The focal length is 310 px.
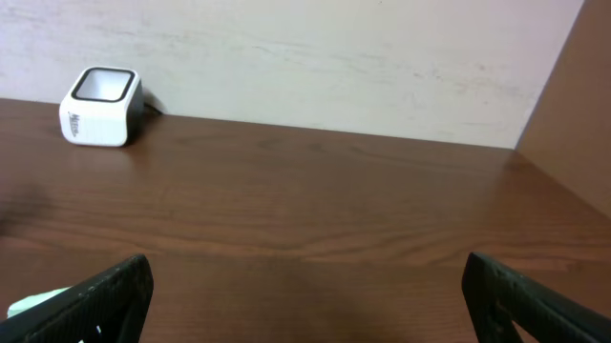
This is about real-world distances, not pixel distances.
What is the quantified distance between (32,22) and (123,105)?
0.234 m

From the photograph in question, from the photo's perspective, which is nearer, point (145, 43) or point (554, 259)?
point (554, 259)

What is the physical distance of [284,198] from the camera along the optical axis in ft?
1.349

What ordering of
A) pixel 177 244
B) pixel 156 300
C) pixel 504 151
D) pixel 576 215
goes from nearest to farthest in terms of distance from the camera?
1. pixel 156 300
2. pixel 177 244
3. pixel 576 215
4. pixel 504 151

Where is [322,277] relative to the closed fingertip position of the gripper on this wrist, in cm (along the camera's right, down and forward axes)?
(1.9, 7.2, 21.2)

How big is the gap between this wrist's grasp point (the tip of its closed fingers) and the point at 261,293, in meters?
0.205

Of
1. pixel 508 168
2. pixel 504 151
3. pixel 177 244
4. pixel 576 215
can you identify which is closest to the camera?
pixel 177 244

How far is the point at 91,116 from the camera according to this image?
0.433 meters

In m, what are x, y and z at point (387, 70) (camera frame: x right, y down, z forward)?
(0.158, -0.186, 0.578)

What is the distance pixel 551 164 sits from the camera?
0.587m

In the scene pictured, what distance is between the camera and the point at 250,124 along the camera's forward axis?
1.976 feet

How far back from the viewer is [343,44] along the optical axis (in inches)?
21.56

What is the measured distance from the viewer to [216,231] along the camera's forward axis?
34.1 centimetres

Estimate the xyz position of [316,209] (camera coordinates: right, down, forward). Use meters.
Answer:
(0.018, 0.050, 0.400)

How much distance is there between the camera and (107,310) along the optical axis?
73mm

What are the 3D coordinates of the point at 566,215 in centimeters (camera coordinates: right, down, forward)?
(40.5, 7.0, 47.0)

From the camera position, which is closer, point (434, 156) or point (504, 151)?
point (434, 156)

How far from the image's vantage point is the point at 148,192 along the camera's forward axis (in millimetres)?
383

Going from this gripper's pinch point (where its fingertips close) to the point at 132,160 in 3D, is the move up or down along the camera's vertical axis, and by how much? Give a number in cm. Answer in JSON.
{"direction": "up", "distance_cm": 4.9}

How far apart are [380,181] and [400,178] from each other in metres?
0.041

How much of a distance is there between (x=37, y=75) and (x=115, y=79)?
0.598 ft

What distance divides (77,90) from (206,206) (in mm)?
277

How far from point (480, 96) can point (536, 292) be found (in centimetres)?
64.9

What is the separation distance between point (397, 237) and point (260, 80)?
369 mm

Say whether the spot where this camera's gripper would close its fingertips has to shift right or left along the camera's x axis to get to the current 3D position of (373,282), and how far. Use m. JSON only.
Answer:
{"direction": "right", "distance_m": 0.072}

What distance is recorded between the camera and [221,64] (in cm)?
55.1

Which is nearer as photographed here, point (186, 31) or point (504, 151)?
point (186, 31)
